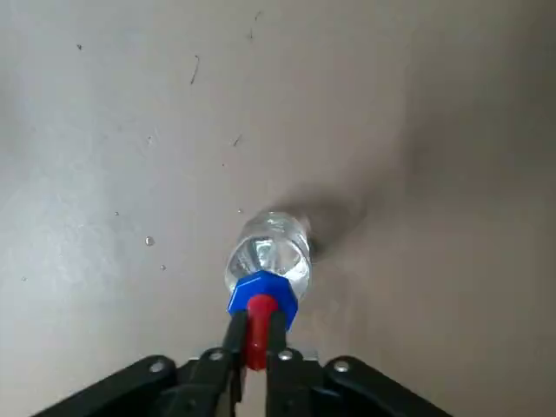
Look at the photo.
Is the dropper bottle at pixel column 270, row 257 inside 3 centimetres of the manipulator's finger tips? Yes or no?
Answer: No
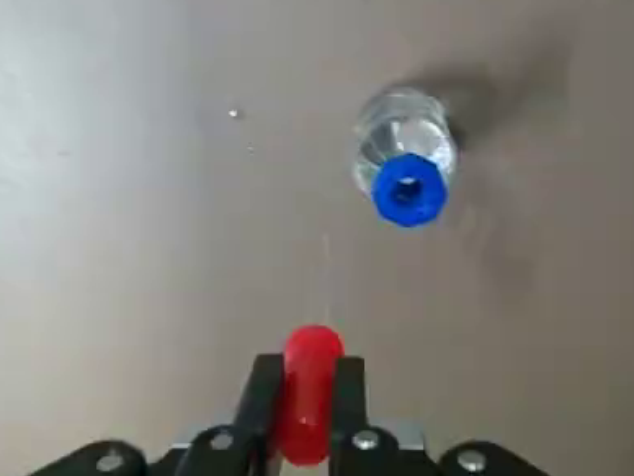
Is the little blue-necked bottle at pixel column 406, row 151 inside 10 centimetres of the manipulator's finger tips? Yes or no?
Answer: No
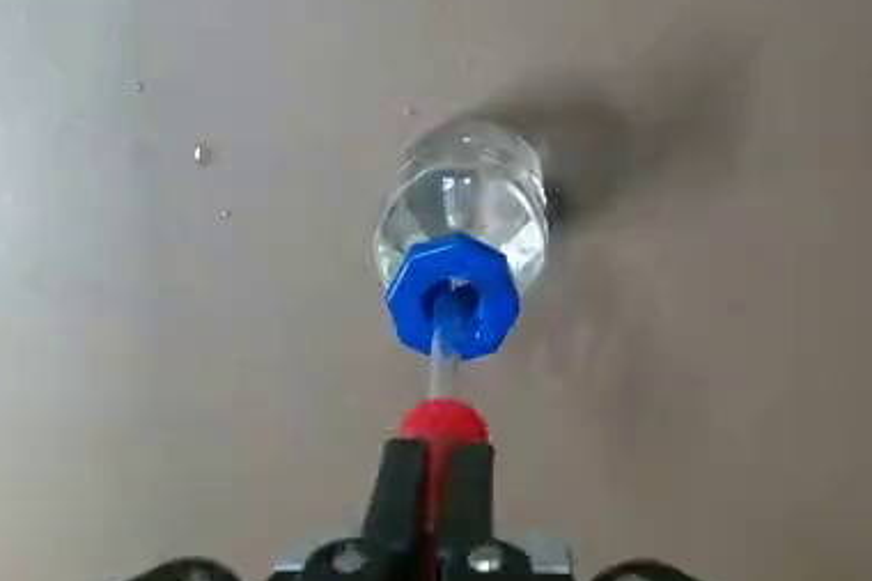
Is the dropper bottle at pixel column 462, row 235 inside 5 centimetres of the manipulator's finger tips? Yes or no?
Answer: No
